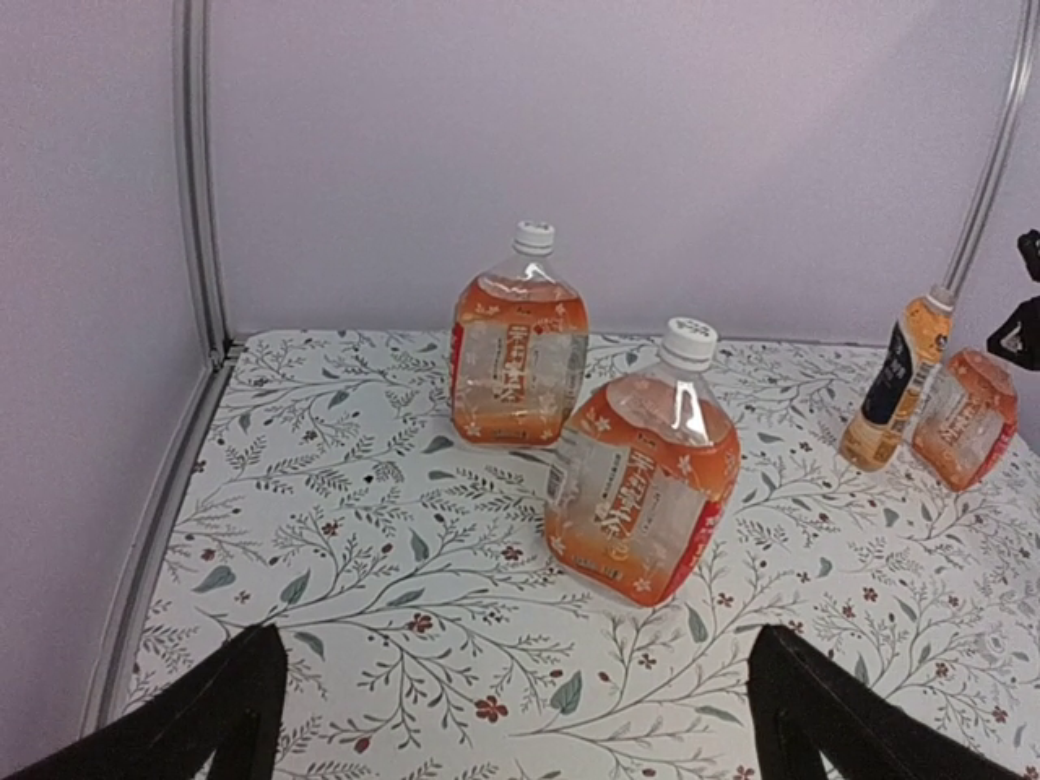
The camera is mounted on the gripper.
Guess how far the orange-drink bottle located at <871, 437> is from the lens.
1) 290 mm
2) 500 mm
2
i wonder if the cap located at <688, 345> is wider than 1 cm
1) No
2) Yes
2
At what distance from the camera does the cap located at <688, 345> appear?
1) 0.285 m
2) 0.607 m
1
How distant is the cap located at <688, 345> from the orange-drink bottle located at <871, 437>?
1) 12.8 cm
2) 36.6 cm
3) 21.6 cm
2
